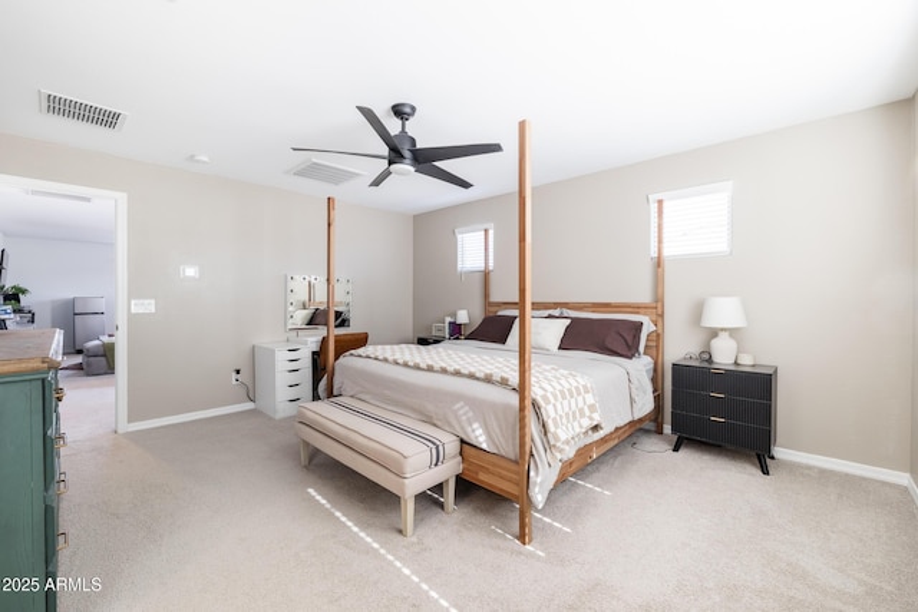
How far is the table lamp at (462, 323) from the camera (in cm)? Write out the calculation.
Opposite edges: (460, 309), (464, 337)
Actual span ≈ 36.3 cm
Span in pixels = √((464 − 460)² + (337 − 309)²) = 28 px
Focal length ≈ 410 px
Depth = focal length × actual span ÷ span in pixels = 410 × 36.3 ÷ 28 = 531.5 cm
